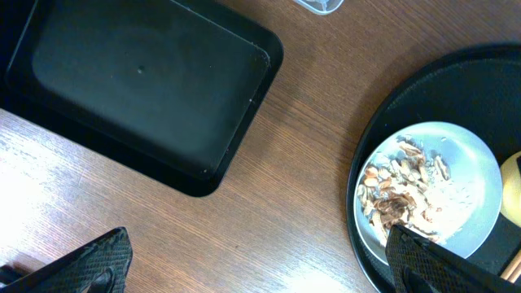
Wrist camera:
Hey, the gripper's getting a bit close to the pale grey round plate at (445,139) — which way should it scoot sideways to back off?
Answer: left
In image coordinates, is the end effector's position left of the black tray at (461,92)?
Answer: yep
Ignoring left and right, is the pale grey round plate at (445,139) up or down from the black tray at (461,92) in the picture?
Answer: down
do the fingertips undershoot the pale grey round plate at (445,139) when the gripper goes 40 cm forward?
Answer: nope
